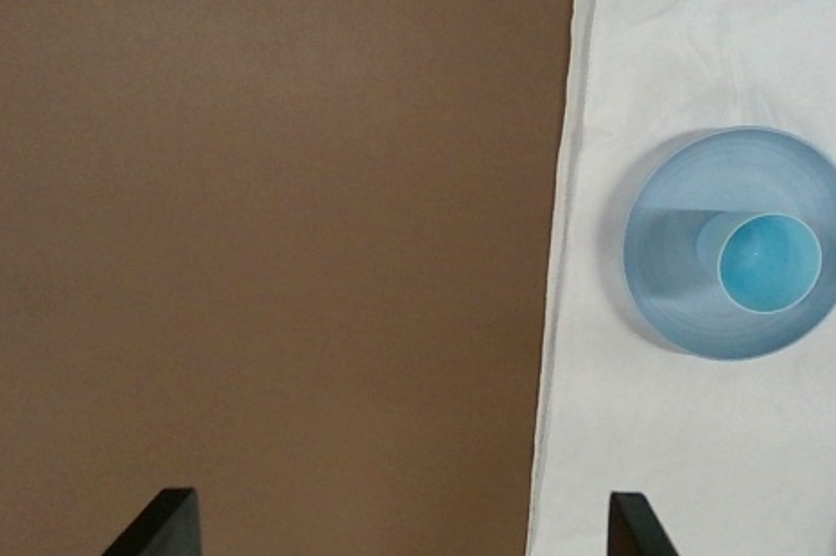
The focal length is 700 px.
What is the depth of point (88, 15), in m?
0.568
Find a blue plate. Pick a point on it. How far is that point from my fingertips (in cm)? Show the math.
Where the fingertips would meet: at (403, 532), depth ~ 16.4 cm
Blue plate: at (738, 167), depth ~ 57.8 cm
Ahead = object depth - fingertip depth = 57.8 - 16.4 = 41.4 cm
Right of the fingertips ~ 25.3 cm
Down from the fingertips ~ -14.7 cm
Straight-line distance = sqrt(ahead**2 + right**2 + down**2) = sqrt(41.4**2 + 25.3**2 + (-14.7)**2) = 50.7 cm
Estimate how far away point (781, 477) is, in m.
0.636
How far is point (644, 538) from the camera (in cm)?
12.8
